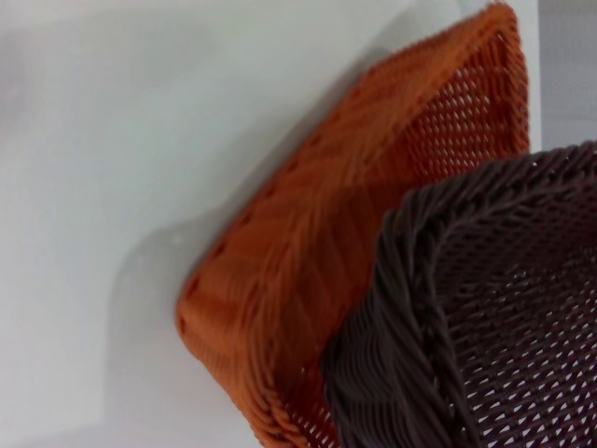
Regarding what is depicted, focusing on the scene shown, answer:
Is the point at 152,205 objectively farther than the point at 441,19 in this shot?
No

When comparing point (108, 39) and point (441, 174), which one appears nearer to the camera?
point (108, 39)

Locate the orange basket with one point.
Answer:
[345, 251]

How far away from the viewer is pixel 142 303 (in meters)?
0.286

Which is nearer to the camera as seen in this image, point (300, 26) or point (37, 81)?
point (37, 81)

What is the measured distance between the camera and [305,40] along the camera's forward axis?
0.340 m

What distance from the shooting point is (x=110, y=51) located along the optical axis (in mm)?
247

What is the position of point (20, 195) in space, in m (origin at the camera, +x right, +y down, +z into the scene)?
(-0.114, -0.012, 0.229)

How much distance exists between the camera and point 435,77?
0.984ft

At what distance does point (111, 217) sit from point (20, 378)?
7.8cm

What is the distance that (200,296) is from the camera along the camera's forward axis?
0.277m

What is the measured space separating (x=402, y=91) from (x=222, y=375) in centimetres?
17.0

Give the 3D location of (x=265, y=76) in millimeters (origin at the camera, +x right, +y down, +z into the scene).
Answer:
(-22, -85, 321)

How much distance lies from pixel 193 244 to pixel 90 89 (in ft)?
0.318

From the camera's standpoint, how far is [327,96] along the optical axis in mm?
367

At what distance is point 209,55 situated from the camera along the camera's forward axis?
28.7cm

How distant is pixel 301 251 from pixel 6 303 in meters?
0.123

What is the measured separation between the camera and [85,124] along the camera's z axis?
9.61 inches
